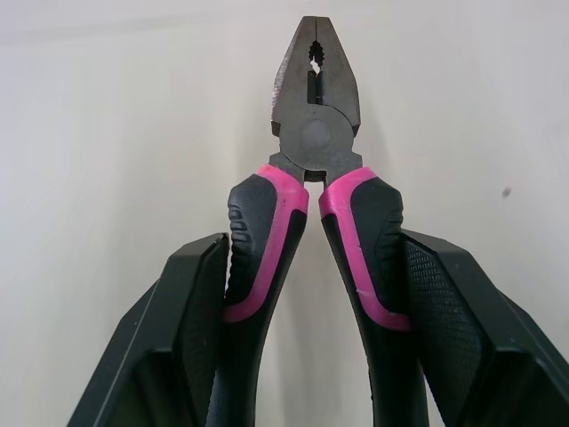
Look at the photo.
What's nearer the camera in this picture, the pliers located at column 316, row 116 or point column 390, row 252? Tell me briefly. It's point column 390, row 252.
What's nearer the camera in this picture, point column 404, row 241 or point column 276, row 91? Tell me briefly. It's point column 404, row 241.
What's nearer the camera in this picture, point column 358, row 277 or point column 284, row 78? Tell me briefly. It's point column 358, row 277.
